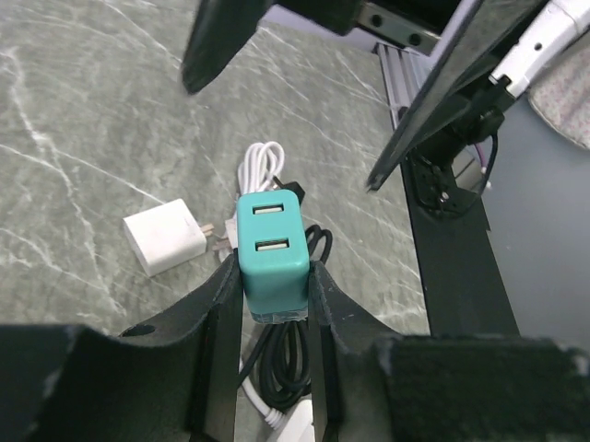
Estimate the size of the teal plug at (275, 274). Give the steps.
Physical size ≈ 5.4 cm
Opposite edges: (266, 191), (281, 322)
Size in the image = sqrt((281 - 266)^2 + (322 - 191)^2) = 132 px
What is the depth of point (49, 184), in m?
0.35
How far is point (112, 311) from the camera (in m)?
0.30
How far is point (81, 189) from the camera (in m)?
0.35
